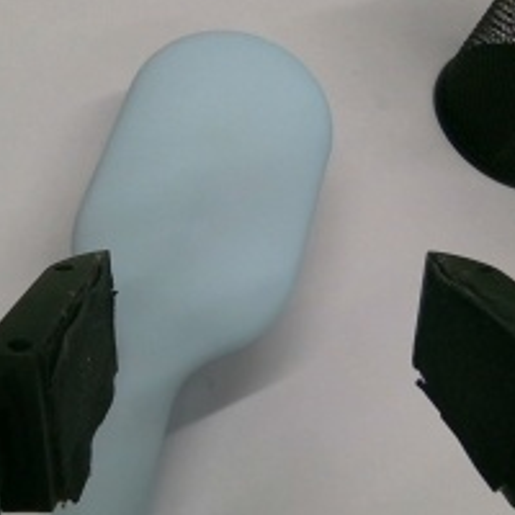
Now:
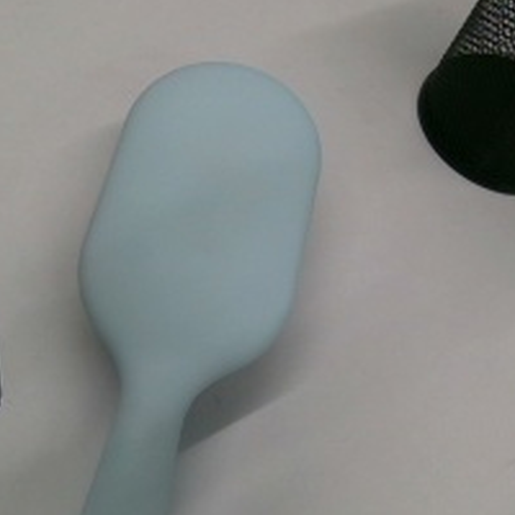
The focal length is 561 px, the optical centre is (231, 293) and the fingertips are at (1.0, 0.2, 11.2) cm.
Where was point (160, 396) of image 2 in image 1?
[153, 372]
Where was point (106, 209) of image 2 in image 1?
[105, 177]
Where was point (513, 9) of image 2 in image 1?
out of view
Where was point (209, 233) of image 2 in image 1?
[212, 208]
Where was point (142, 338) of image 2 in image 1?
[139, 313]
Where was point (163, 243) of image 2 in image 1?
[163, 216]
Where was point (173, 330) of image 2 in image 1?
[169, 306]
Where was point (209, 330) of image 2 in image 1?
[207, 309]
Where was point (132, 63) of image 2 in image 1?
[141, 31]
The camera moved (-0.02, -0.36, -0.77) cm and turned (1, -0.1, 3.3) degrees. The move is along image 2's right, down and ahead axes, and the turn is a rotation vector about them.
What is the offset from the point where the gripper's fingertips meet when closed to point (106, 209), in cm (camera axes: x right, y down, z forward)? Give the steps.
Match in image 1: (105, 177)
Lens distortion: small, but the point shifts too little to triangulate reliably
Depth by eye ≈ 18.2 cm
Right of the camera = (x − centre x) × depth / focal length = (106 − 231) × 18.2 / 561 = -4.1 cm
Down from the camera = (y − centre y) × depth / focal length = (209 − 293) × 18.2 / 561 = -2.7 cm
From the fingertips = (right, down, depth) − fingertips = (-4.1, -2.7, 18.2) − (1.0, 0.2, 11.2) = (-5.1, -2.9, 7.0) cm
Between the fingers? no
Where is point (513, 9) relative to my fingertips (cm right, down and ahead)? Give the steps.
Match in image 1: out of view, so can't triangulate
Depth by eye ≈ 20.2 cm
Right of the camera ≈ 10.3 cm
Down from the camera ≈ -10.4 cm
From the fingertips = (right, down, depth) − fingertips = (10.3, -10.4, 20.2) − (1.0, 0.2, 11.2) = (9.3, -10.6, 9.0) cm
Between the fingers? no
